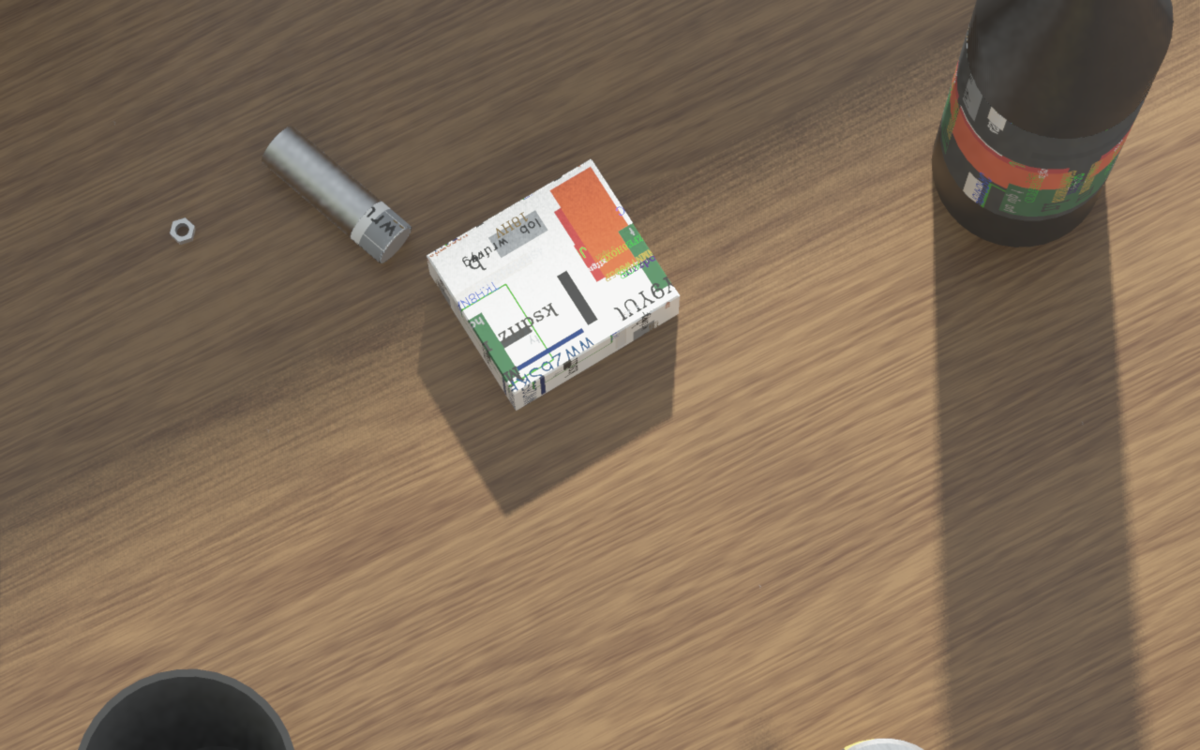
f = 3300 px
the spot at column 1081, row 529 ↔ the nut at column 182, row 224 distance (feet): 1.4
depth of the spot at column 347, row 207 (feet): 4.7
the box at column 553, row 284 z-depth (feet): 4.6
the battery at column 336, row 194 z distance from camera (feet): 4.7
